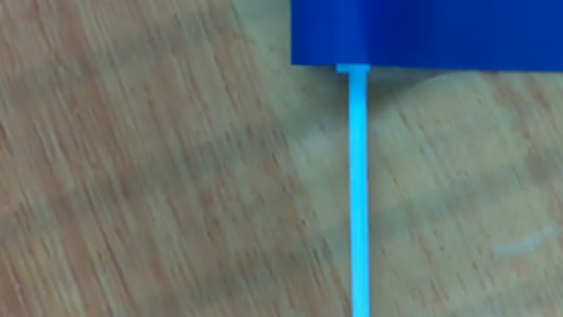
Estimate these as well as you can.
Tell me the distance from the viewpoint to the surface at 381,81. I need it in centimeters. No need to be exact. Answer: ~27 centimeters
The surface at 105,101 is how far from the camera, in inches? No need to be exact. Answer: ~11 inches
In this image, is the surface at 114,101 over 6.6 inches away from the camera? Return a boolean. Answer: True
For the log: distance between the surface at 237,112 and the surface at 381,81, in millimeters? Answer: ~47 millimeters
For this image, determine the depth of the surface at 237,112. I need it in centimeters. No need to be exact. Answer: ~27 centimeters
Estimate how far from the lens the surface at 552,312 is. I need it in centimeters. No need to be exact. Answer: ~27 centimeters
